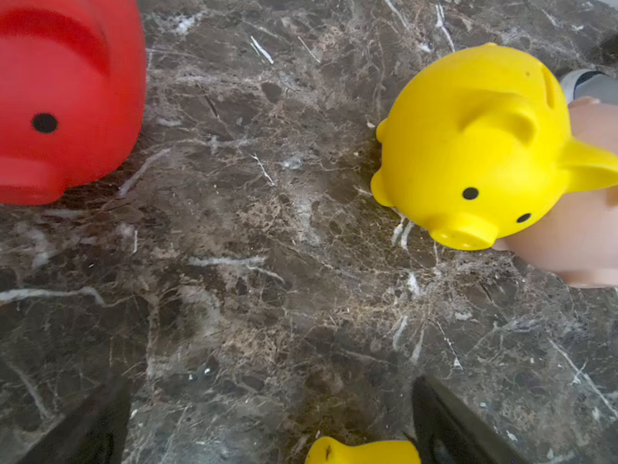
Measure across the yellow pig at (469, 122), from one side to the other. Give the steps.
Physical span ≈ 10.6 cm
Opposite edges: (439, 59), (522, 229)
Apparent span = √((522 - 439)² + (229 - 59)²) = 189 px
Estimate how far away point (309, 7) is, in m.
0.277
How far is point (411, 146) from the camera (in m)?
0.188
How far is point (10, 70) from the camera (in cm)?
9.9
